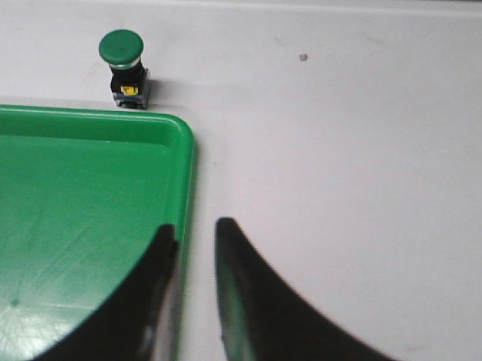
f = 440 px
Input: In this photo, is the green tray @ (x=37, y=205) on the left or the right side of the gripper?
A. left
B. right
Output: A
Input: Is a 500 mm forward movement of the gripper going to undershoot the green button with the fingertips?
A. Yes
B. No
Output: B
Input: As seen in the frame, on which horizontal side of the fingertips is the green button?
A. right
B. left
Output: B
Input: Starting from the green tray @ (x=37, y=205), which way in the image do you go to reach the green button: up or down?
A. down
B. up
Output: B
